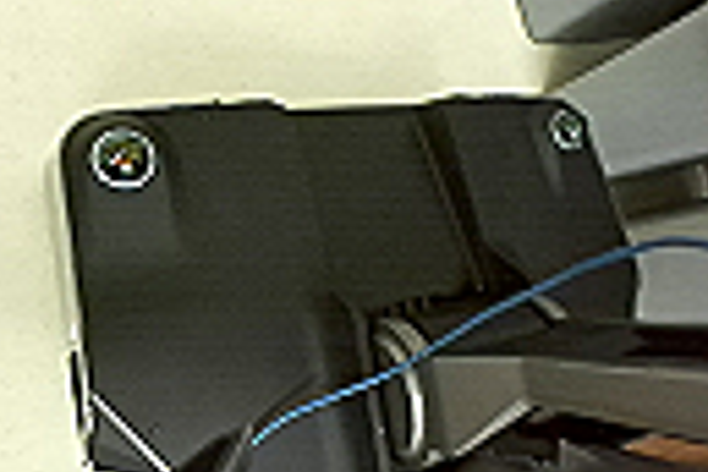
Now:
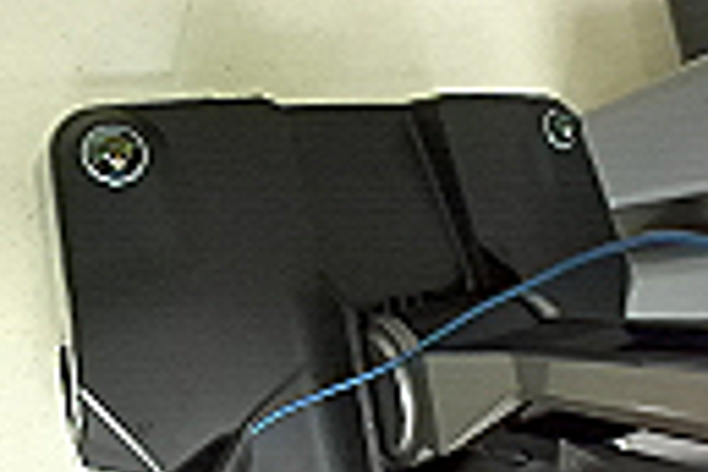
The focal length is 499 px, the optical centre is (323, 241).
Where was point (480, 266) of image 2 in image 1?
[487, 269]
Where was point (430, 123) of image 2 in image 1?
[436, 125]
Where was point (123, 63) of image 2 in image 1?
[131, 70]
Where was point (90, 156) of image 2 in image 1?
[101, 161]
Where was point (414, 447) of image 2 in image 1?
[423, 452]
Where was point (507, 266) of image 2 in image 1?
[515, 269]
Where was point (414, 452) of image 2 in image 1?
[423, 458]
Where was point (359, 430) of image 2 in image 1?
[370, 436]
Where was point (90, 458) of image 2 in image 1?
[100, 461]
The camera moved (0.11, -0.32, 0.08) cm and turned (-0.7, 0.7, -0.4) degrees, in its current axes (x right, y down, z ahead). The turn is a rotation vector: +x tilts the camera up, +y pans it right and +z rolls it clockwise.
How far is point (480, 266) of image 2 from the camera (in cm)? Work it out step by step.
Match in image 1: (487, 269)
Lens distortion: small
Corrected for the turn = (487, 269) rotated by (0.7, -0.7, 0.4) degrees = (480, 264)
Shift in y = 264 − 266 = -2 px, too small to triangulate
Estimated depth ≈ 54.8 cm
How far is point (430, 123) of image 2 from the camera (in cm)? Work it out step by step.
Match in image 1: (436, 125)
Lens distortion: small
Corrected for the turn = (436, 125) rotated by (0.7, -0.7, 0.4) degrees = (431, 120)
Shift in y = 120 − 123 = -3 px, too small to triangulate
Estimated depth ≈ 59.0 cm
